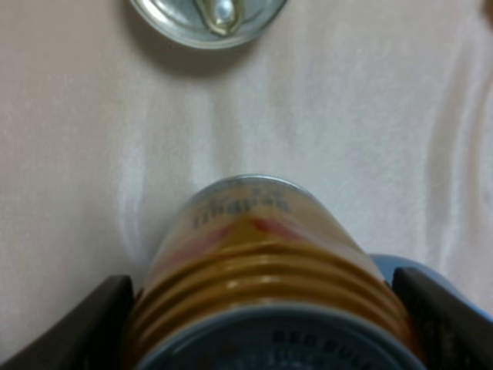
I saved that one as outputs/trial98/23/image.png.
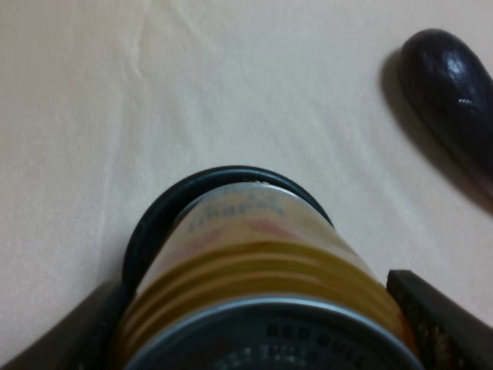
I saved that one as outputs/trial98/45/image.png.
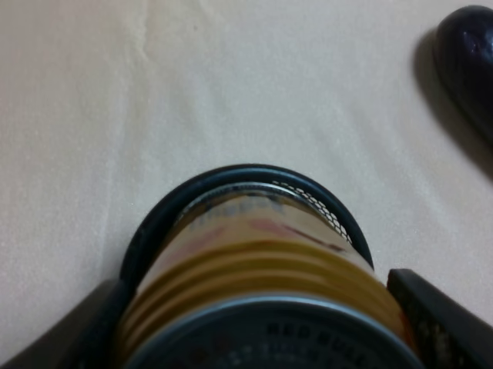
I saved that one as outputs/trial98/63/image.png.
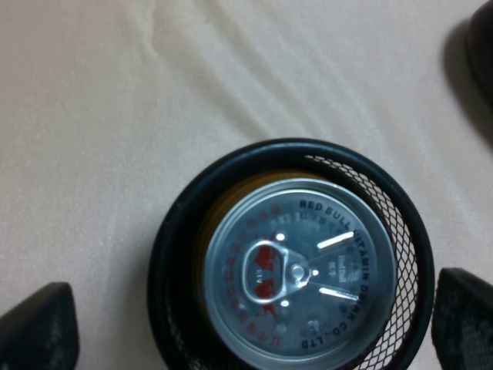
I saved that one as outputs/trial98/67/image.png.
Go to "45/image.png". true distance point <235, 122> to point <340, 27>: 90 mm
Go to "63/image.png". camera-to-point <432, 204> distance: 272 mm
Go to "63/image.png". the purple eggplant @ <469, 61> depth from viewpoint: 234 mm
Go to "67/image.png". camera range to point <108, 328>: 226 mm
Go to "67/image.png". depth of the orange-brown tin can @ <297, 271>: 143 mm
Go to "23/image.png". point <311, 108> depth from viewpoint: 220 mm
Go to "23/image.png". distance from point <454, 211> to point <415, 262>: 33 mm
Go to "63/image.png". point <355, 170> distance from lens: 264 mm
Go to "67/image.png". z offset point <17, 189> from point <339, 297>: 75 mm
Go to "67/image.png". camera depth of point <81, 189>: 224 mm
